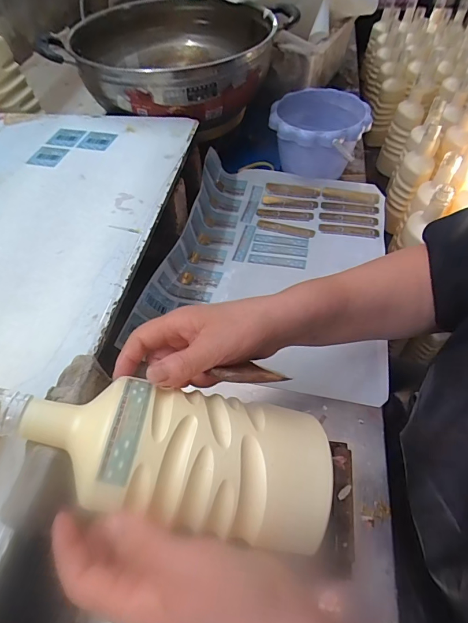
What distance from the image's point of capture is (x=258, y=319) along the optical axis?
0.984 feet

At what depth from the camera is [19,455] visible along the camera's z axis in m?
0.284

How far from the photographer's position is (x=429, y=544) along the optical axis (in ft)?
0.975

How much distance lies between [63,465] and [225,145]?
0.580 metres

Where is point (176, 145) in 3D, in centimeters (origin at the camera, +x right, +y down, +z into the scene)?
(-7.7, -22.4, 51.1)

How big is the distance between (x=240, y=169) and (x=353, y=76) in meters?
0.596

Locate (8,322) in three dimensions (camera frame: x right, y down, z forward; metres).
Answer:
(-0.212, 0.011, 0.357)

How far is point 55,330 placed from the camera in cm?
34.9

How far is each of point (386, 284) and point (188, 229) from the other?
304 mm

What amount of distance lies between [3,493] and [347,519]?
274 mm

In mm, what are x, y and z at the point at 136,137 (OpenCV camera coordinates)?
(-138, -245, 535)

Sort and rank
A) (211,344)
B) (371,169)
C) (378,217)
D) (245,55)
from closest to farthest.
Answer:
(211,344) < (245,55) < (378,217) < (371,169)

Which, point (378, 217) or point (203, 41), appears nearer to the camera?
point (378, 217)

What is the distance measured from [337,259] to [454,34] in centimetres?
120.7

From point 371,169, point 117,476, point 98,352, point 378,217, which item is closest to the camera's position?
point 117,476

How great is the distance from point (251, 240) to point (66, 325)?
32.7 cm

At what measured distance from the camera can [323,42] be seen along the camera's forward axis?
718 mm

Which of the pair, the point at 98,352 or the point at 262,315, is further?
the point at 98,352

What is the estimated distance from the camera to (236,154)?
27.50 inches

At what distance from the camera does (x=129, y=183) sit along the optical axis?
18.47 inches

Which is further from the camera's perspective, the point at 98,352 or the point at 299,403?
the point at 299,403

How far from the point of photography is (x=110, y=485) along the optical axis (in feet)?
0.788

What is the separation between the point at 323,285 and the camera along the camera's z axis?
34.7 centimetres
